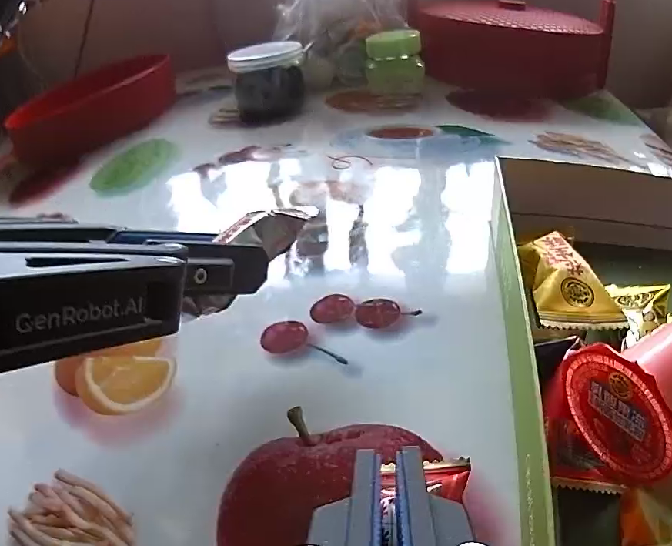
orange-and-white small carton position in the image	Not in frame.
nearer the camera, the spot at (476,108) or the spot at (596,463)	The spot at (596,463).
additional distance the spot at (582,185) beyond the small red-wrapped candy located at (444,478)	0.096 metres.
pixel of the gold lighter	Can't see any gold lighter.
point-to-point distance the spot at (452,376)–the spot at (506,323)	0.037 metres.
